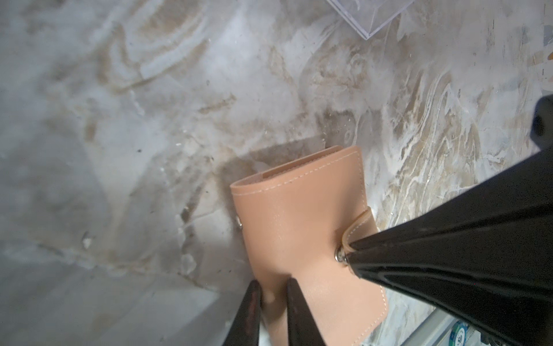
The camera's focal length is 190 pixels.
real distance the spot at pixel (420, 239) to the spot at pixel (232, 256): 8.1 cm
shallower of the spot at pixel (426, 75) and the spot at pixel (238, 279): the spot at pixel (238, 279)
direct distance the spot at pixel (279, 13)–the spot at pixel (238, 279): 12.9 cm
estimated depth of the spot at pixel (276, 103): 10.3 cm
